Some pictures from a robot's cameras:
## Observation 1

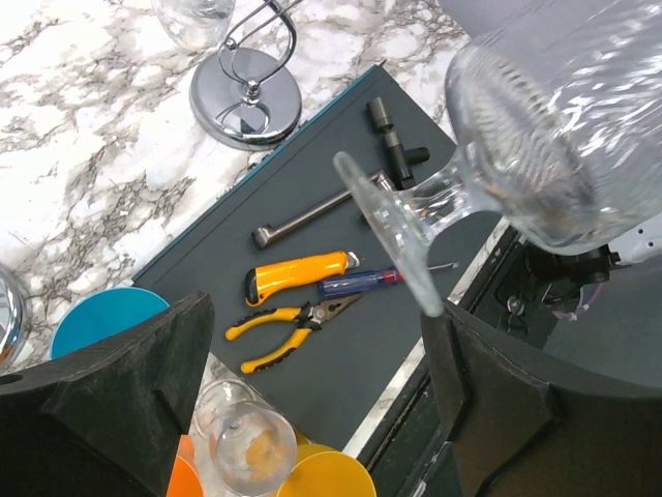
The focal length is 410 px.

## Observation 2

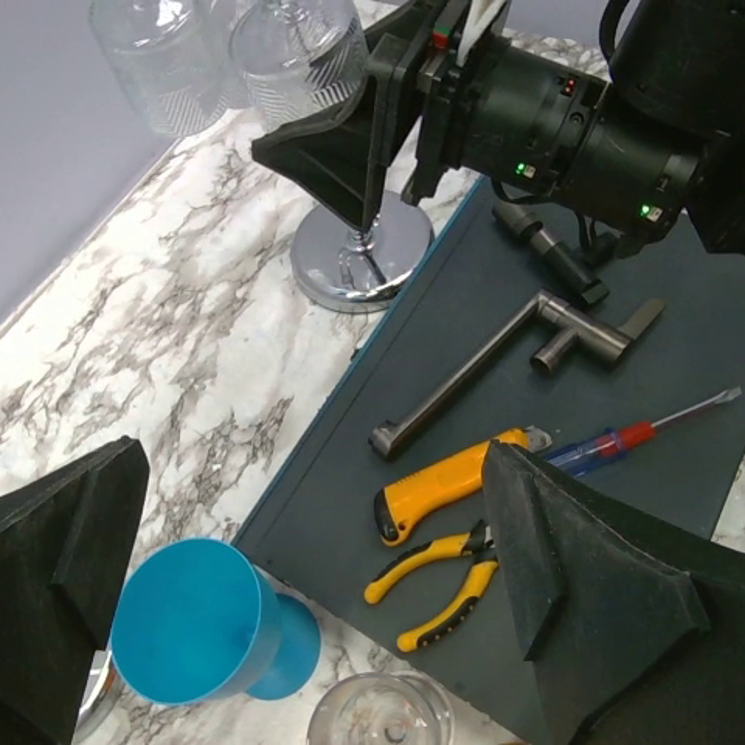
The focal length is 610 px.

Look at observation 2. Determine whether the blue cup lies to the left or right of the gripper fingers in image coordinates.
Left.
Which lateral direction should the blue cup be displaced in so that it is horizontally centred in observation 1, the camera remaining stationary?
Right.
